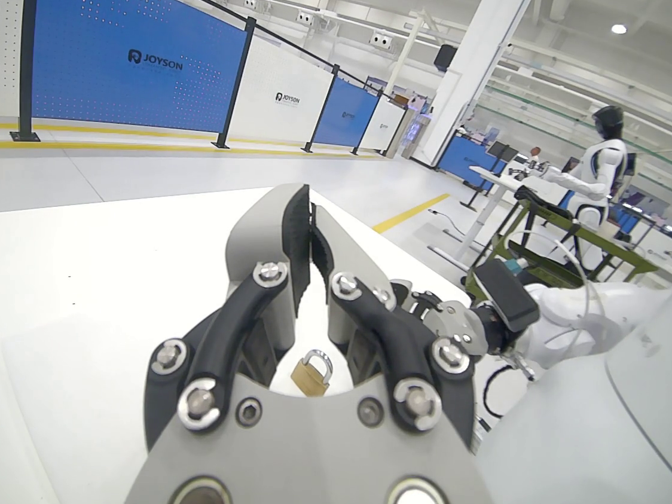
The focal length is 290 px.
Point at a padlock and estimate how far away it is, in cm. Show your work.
Position in the image: (311, 373)
Opposite edges: (301, 359), (327, 387)
Size in the image = √((327 - 301)² + (387 - 359)²) = 38 px
True size ≈ 4.4 cm
Distance from the camera = focal length × true size / size in the image = 290 × 4.4 / 38 = 33.6 cm
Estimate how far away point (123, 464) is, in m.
0.22
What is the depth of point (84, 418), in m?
0.24
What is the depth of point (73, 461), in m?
0.21
